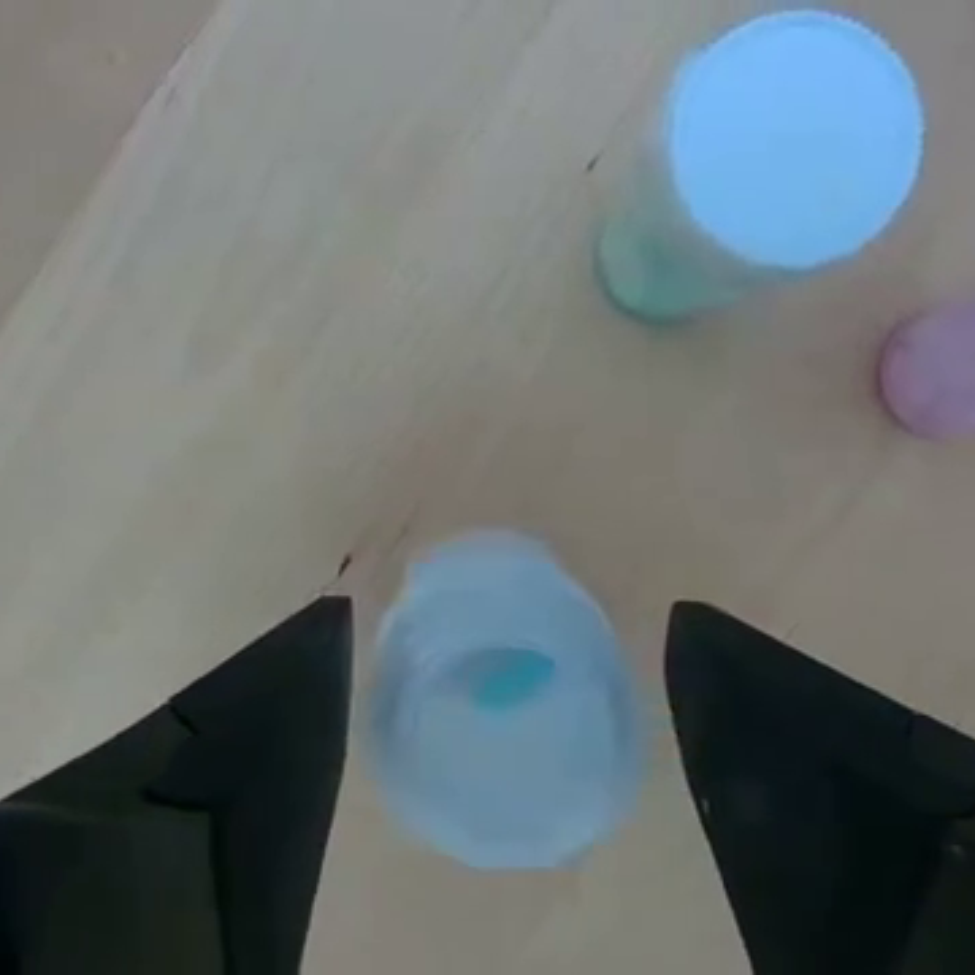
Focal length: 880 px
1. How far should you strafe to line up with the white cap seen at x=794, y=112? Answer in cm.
2.7 cm right
